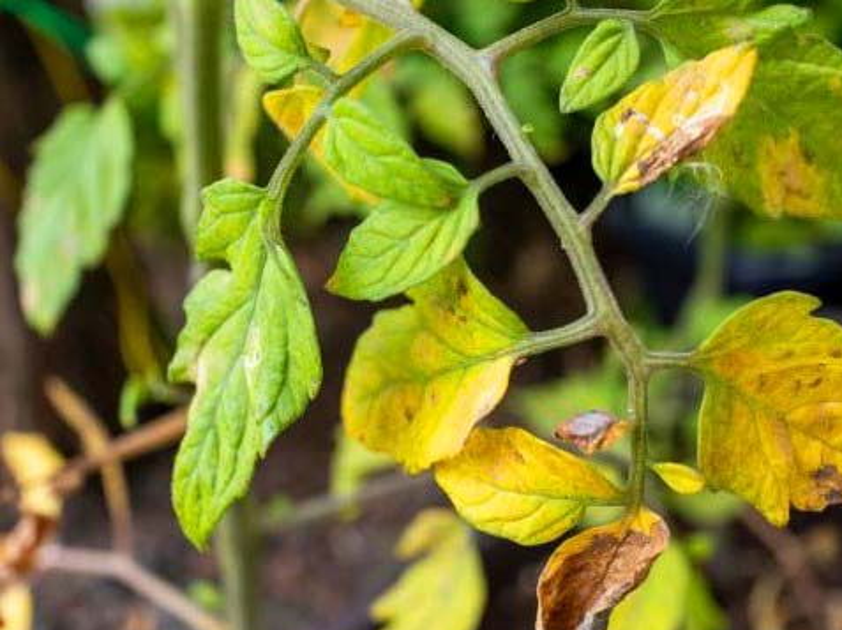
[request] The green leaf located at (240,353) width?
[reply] 2.9 centimetres
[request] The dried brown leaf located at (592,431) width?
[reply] 0.8 centimetres
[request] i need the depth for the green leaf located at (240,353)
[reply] 40.0 centimetres
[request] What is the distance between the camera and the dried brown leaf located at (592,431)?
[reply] 39.7 centimetres
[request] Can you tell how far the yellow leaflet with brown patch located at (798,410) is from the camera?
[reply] 40.3 centimetres
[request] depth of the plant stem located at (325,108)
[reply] 39.6 centimetres
